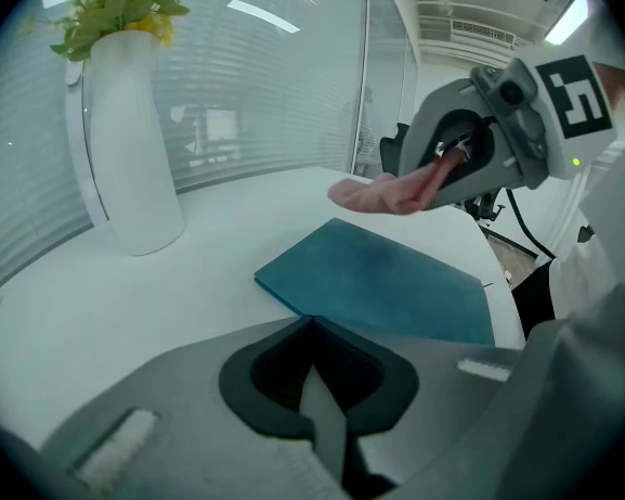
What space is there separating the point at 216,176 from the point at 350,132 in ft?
2.470

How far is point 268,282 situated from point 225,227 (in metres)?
0.124

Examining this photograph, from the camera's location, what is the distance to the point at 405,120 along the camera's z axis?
63.68 inches

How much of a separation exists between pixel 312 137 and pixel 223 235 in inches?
23.03

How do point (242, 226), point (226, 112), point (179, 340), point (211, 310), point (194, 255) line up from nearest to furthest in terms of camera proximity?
1. point (179, 340)
2. point (211, 310)
3. point (194, 255)
4. point (242, 226)
5. point (226, 112)

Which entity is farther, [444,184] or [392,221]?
[392,221]

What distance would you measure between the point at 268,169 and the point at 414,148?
47.9 centimetres

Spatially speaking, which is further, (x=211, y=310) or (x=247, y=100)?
(x=247, y=100)

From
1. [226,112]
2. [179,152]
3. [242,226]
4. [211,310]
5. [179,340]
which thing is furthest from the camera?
[226,112]

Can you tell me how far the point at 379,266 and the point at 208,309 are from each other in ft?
0.546

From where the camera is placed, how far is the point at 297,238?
208mm

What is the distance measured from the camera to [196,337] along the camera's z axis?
95 mm

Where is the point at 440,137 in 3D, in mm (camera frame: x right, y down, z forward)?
(106, -90, 97)

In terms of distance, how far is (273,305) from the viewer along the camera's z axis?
0.128 meters

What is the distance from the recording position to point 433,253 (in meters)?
0.210

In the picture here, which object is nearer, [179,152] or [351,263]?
[351,263]

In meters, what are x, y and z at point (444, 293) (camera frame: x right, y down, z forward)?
(0.137, 0.047, 0.143)

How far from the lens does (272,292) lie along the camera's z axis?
133 mm

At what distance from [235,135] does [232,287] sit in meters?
0.422

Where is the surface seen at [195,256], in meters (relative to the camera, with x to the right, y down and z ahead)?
(-0.129, 0.009, 0.157)

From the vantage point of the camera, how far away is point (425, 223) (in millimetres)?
291

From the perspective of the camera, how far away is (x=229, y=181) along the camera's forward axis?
0.387m

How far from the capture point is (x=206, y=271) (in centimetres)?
14.4
